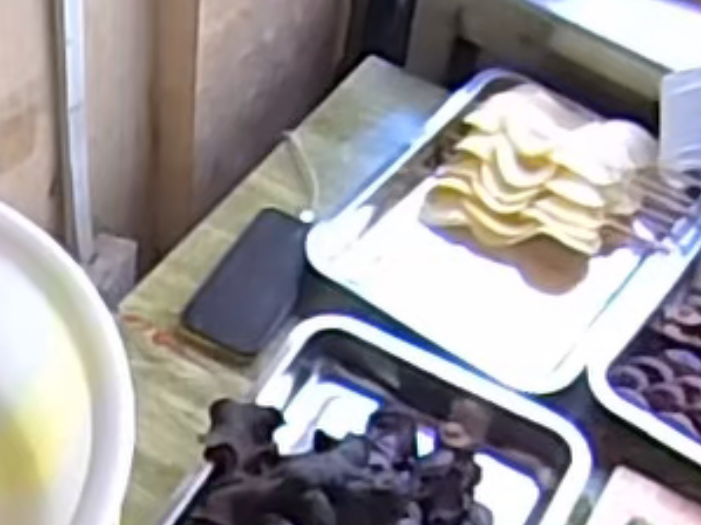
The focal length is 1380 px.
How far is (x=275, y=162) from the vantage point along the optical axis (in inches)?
52.83

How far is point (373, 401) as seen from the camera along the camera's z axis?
1153 mm

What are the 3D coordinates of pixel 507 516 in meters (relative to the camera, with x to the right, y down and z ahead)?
(0.125, 0.204, 1.116)

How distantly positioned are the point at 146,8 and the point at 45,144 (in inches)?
6.46

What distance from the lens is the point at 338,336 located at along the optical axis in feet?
3.921

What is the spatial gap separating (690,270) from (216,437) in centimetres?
56.2

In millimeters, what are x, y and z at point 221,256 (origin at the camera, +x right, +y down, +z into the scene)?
(-117, -5, 1244)

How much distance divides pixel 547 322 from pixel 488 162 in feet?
0.718

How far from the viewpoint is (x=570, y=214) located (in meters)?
1.229

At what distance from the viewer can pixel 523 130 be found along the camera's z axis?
130.3cm

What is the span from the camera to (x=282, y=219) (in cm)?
128.2

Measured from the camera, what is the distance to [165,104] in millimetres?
1451

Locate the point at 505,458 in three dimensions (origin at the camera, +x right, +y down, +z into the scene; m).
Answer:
(0.125, 0.159, 1.134)

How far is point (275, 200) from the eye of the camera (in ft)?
4.297

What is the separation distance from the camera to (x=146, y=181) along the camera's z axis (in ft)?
4.947

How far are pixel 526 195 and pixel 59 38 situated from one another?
17.45 inches
